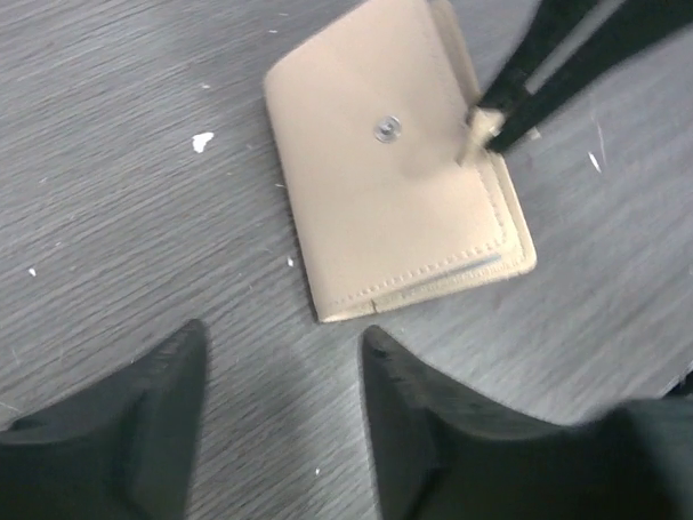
Operator: Lateral offset direction of the card holder at (413, 233) relative to the TCP: left or right? Reply in plain English.
Robot: The card holder at (413, 233)? right.
Operator: Measured only along the gripper's pointing direction, how far away from the fingertips is the card holder at (413, 233)? Reply in plain English.
Robot: The card holder at (413, 233): 3.0 cm.
